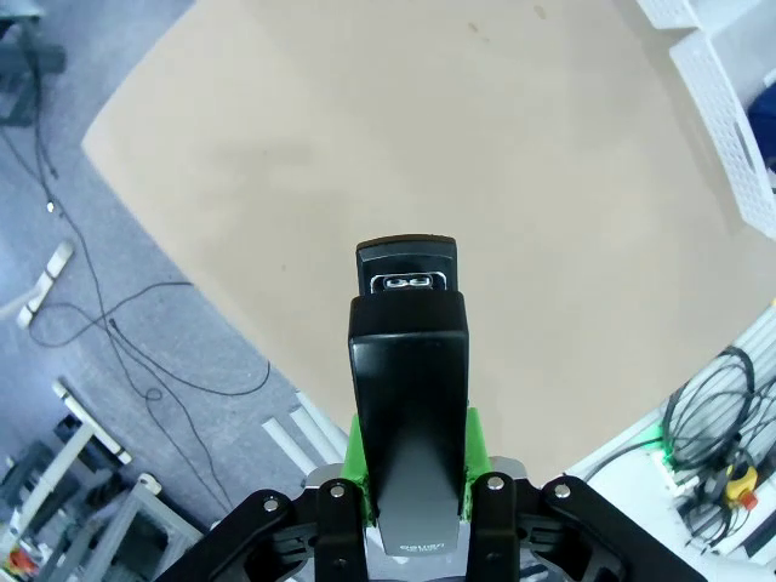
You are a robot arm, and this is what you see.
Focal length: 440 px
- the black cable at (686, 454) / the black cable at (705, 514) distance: 22.7 cm
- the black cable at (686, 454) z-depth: 66.7 cm
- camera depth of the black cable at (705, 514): 71.8 cm
